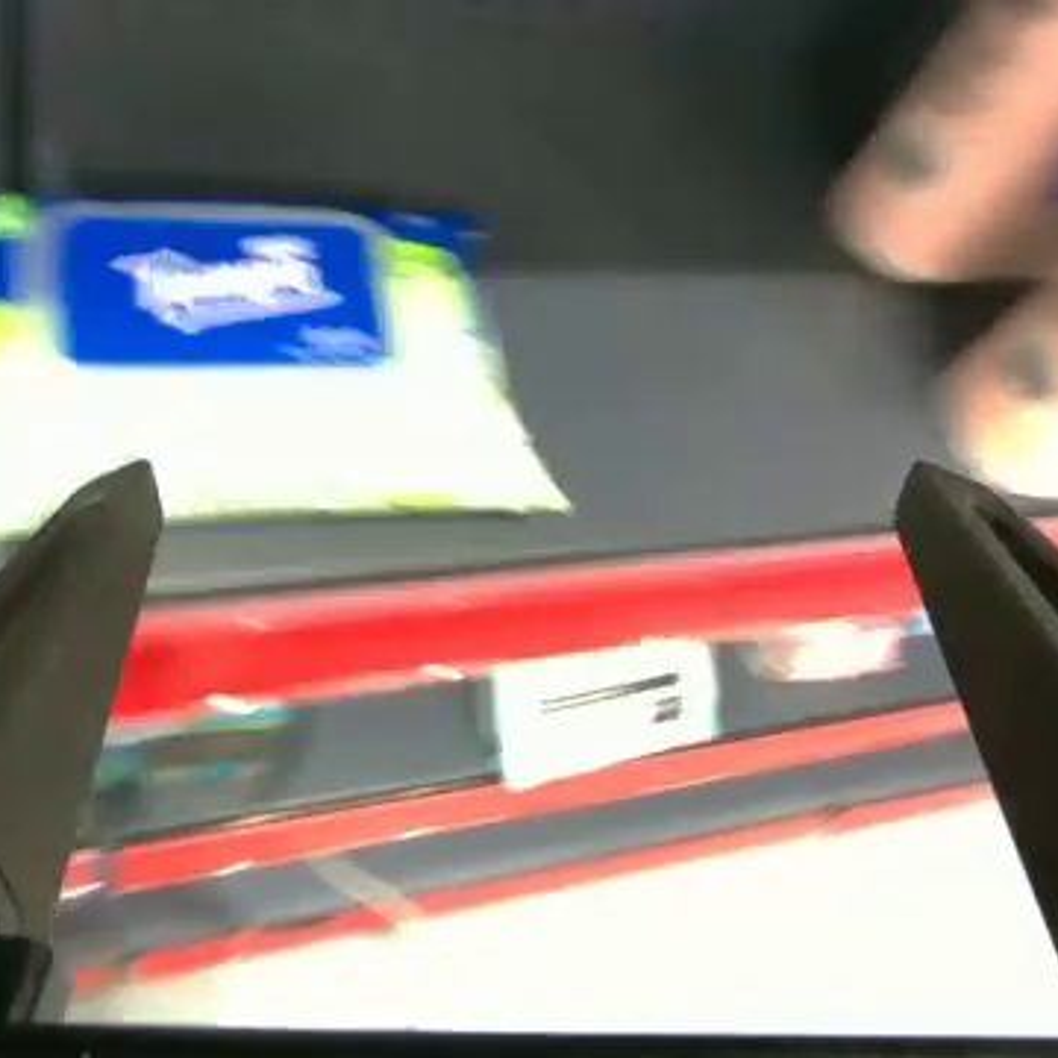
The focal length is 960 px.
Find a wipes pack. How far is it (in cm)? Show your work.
Position in the image: (239, 342)
Edge pixels: (205, 518), (220, 204)
Apparent size = sqrt((220 - 205)^2 + (518 - 204)^2) = 314 px
True size: about 9.9 cm
Depth = focal length * true size / apparent size = 960 * 9.9 / 314 = 30.3 cm
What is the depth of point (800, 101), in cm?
51.3
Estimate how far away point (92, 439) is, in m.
0.27
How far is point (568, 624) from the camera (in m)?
0.35
